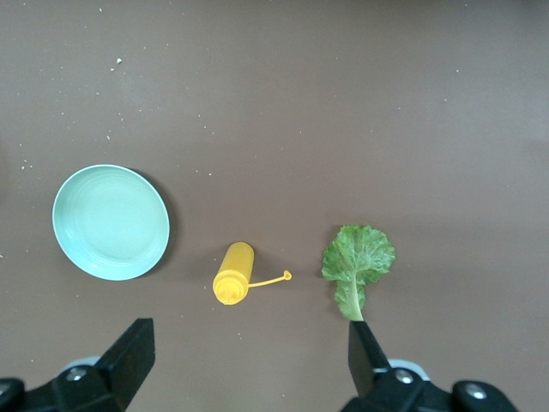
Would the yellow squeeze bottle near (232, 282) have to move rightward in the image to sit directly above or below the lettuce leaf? yes
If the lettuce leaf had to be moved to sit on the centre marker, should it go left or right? left
